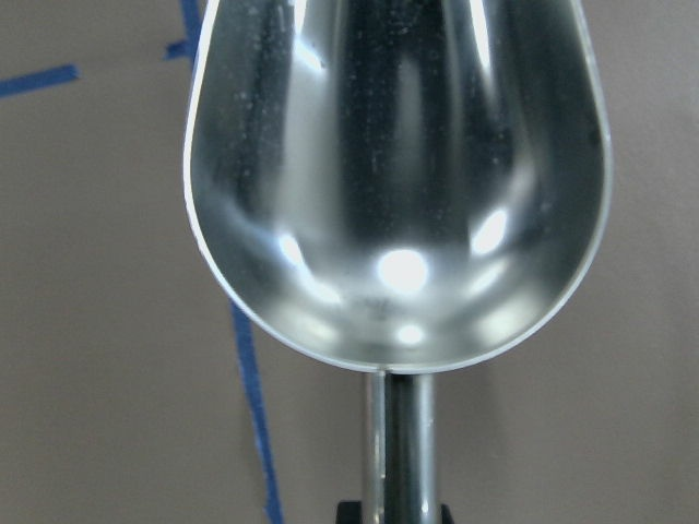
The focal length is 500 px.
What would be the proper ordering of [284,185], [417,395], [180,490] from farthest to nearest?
[180,490] > [284,185] > [417,395]

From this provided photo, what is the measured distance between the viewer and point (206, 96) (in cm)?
10.4

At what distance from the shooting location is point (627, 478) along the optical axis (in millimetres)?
257

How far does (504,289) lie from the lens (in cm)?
11.5

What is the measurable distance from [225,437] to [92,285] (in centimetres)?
11.5

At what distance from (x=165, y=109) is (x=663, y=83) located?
26.6 centimetres

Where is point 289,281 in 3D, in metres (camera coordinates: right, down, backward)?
(-0.015, 0.005, -0.121)

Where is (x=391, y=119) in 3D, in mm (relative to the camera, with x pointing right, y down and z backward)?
(11, -37, -133)

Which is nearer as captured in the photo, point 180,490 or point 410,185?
point 410,185

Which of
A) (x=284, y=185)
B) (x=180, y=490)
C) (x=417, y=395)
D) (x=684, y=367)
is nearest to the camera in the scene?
(x=417, y=395)

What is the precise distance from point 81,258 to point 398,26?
0.771 ft

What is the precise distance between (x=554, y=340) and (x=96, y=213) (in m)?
0.261

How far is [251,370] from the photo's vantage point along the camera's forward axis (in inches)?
10.94

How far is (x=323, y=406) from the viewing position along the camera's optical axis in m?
0.273

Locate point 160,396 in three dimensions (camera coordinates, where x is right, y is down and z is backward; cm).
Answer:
(-10.7, 7.7, -28.3)

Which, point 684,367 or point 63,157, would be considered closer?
point 684,367

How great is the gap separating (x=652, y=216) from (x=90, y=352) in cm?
31.4

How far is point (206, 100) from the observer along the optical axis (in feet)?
0.340

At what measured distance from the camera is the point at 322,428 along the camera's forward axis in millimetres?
273

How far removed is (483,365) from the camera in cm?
26.6

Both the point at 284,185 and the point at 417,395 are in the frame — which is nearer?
the point at 417,395

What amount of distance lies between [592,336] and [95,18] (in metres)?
0.325

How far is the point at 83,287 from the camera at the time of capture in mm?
289
